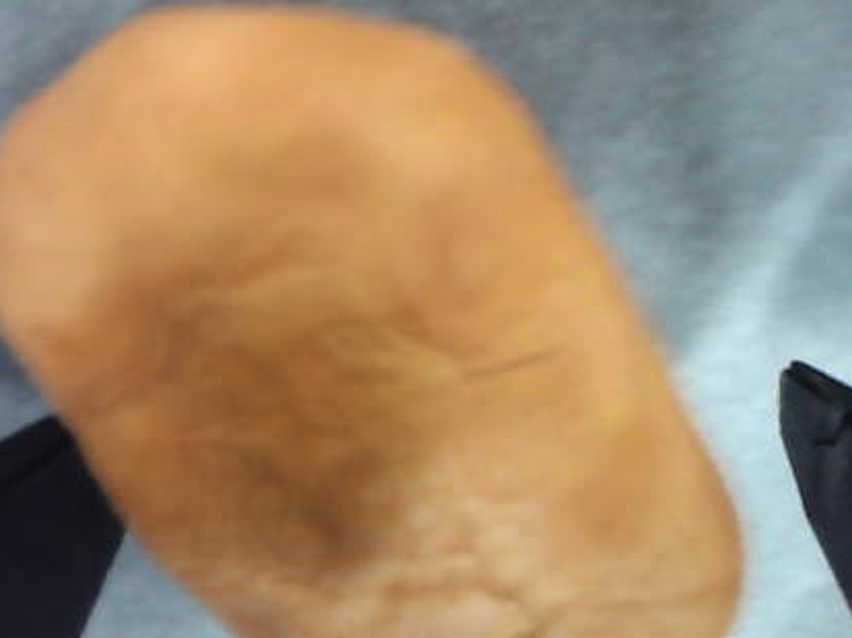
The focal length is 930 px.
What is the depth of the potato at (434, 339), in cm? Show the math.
True size ≈ 6.2 cm
Edges: (137, 536), (597, 232)
Size in the image = √((597 − 137)² + (536 − 232)²) = 551 px
Depth = focal length × true size / size in the image = 930 × 6.2 / 551 = 10.5 cm
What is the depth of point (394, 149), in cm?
9.5
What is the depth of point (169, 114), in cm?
9.3
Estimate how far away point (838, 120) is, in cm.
15.7
